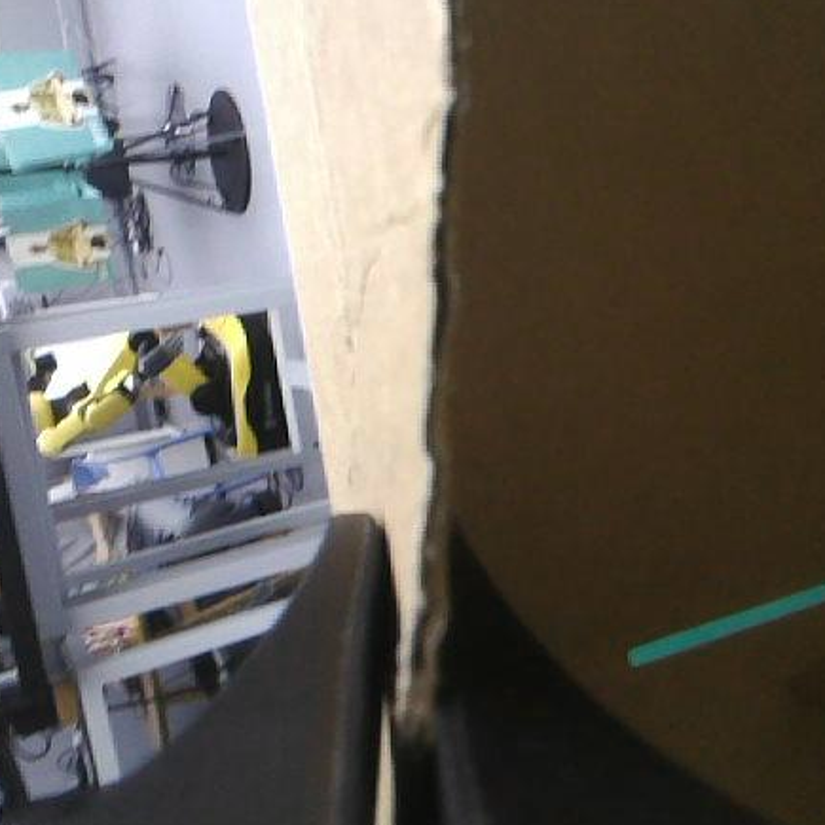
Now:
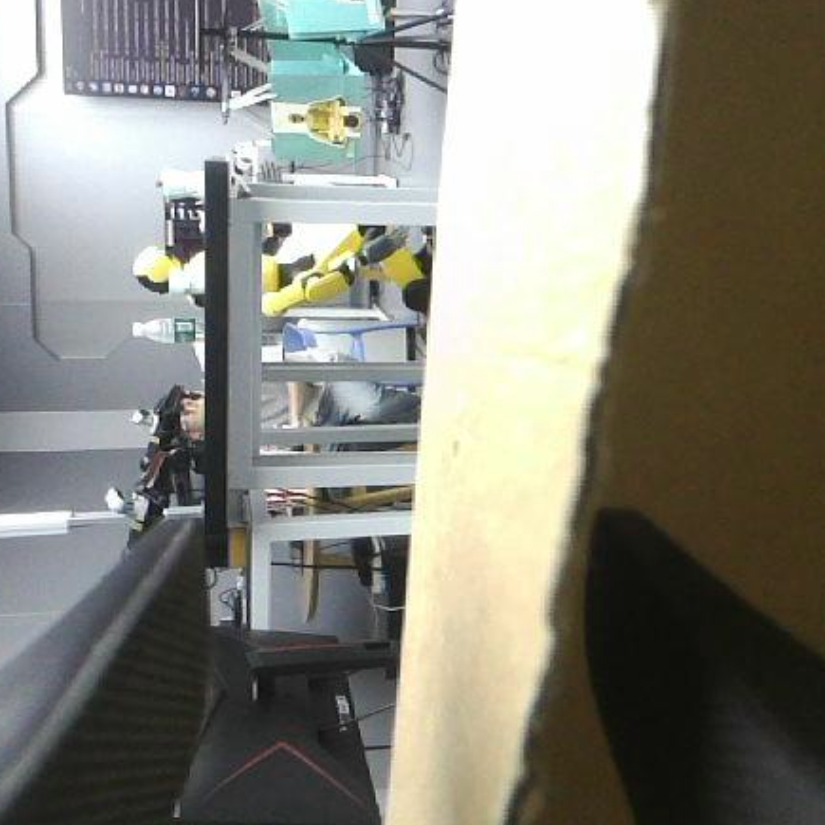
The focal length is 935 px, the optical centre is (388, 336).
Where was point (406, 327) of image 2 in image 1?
[203, 435]
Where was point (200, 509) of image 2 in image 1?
[12, 674]
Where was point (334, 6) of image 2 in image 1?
[55, 134]
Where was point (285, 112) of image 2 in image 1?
[24, 245]
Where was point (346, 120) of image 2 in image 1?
[92, 242]
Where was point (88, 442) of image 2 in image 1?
out of view
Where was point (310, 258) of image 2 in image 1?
[83, 387]
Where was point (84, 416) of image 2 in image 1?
out of view
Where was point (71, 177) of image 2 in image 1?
out of view
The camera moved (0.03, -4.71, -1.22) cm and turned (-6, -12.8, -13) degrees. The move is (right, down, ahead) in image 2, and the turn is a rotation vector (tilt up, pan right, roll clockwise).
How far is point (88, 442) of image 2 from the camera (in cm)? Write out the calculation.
Match in image 1: out of view, so can't triangulate
Depth by eye ≈ 564.3 cm
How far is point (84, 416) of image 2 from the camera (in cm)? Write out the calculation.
Match in image 1: out of view, so can't triangulate
Depth by eye ≈ 559.2 cm
